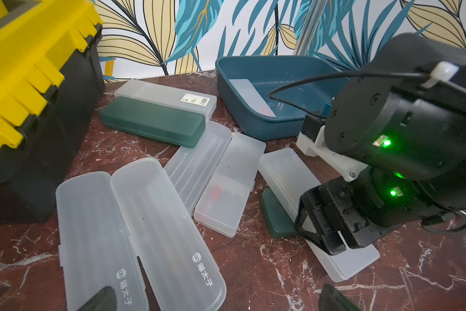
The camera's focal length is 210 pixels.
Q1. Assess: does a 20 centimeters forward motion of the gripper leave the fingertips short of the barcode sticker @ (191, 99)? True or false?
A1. true

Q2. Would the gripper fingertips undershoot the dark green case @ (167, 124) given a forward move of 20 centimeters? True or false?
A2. true

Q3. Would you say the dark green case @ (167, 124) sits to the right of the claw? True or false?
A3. false

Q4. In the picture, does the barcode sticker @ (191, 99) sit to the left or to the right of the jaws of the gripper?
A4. left

